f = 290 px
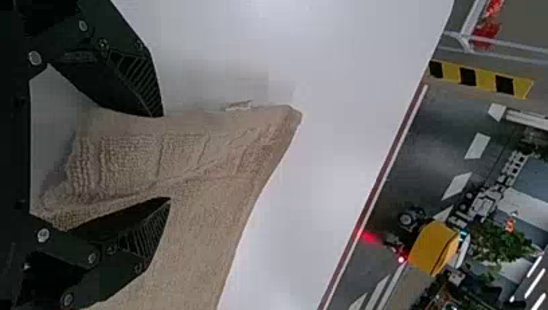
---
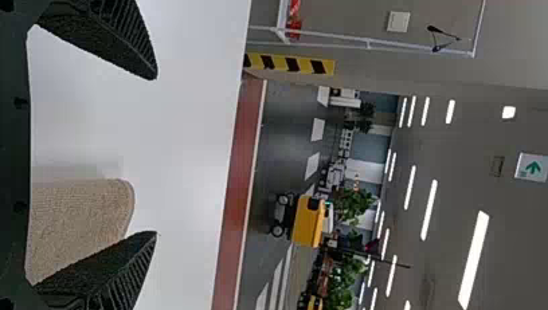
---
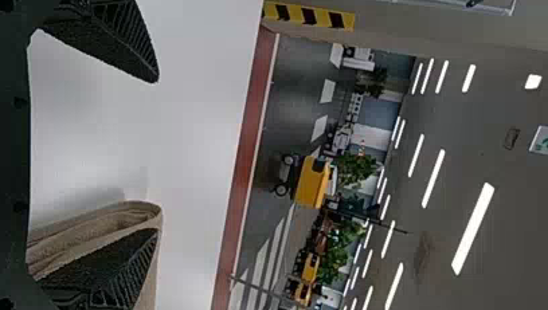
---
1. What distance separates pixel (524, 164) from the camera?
roughly 117.6 in
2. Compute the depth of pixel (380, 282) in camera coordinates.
roughly 320.7 in
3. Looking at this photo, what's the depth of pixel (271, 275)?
roughly 241.7 in
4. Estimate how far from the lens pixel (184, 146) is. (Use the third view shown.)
roughly 15.7 in
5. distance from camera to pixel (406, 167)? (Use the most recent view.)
roughly 357.0 in
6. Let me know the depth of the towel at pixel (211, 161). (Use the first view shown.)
roughly 9.4 in
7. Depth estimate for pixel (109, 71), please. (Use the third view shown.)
roughly 10.0 in
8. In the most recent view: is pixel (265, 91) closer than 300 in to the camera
yes
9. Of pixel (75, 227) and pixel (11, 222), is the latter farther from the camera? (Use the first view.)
no
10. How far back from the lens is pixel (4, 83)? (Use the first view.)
roughly 4.0 in
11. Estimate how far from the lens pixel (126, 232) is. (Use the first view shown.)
roughly 7.0 in
